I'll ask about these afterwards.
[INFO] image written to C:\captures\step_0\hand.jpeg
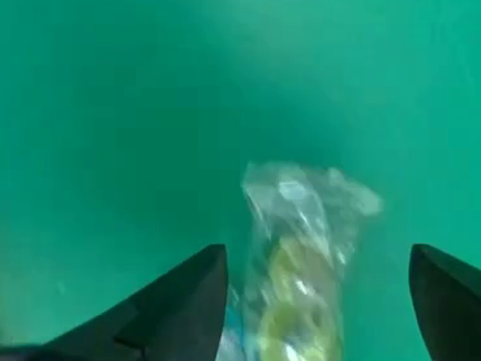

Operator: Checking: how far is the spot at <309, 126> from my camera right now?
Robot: 4.3 inches.
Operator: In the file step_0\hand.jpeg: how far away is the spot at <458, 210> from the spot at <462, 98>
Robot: 1.4 inches.
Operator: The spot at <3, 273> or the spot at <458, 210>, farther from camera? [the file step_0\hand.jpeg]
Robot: The spot at <458, 210>.
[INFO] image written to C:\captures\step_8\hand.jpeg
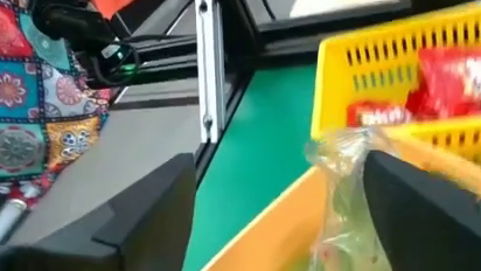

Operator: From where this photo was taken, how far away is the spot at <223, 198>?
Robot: 12.3 inches.
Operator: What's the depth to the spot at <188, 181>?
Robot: 3.7 inches.
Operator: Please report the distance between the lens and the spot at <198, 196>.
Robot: 12.7 inches.
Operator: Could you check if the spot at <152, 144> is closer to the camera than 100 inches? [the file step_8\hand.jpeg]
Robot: Yes.
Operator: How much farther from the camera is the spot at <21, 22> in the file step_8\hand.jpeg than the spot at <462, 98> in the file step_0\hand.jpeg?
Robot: 73.7 inches.
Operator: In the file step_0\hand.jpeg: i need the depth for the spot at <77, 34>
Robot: 3.7 inches.
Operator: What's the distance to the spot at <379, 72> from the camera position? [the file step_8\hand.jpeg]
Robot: 12.0 inches.
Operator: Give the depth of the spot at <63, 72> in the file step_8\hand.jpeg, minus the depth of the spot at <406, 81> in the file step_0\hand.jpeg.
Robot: 80.9 inches.
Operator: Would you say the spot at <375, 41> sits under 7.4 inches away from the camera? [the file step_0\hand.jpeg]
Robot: Yes.
